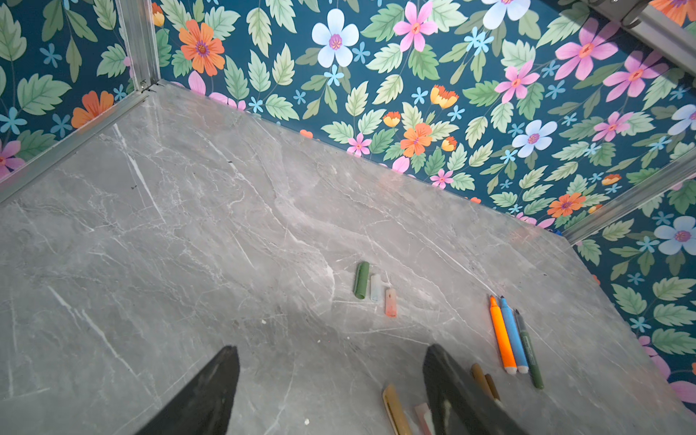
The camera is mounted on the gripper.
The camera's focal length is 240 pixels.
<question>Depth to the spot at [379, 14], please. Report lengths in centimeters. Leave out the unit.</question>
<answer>44.9</answer>
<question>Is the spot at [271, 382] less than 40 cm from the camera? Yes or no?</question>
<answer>Yes.</answer>
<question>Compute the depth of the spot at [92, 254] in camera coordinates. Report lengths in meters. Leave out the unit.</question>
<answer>0.251</answer>
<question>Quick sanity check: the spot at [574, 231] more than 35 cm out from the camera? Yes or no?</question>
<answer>Yes.</answer>
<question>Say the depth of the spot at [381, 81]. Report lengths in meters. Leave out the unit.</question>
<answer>0.522</answer>
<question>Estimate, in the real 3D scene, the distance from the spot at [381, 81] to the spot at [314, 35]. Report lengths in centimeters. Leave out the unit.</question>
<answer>15.6</answer>
